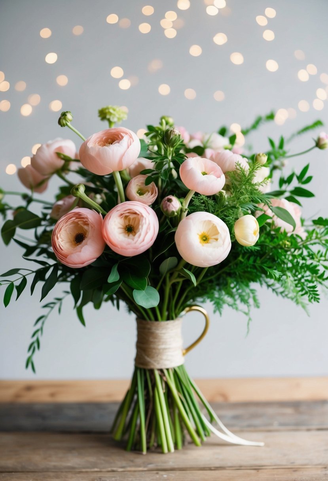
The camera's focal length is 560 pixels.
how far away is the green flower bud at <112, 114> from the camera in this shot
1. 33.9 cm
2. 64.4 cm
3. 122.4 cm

2.

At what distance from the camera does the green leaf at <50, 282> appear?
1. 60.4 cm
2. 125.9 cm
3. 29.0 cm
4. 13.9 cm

1.

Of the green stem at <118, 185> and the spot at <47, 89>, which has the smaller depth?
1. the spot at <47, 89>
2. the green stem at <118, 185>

2.

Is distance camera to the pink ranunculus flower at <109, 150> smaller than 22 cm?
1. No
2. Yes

1.

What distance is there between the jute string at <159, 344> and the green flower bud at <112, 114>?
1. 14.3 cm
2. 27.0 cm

2.

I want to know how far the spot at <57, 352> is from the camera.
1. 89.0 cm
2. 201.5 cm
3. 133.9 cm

1.

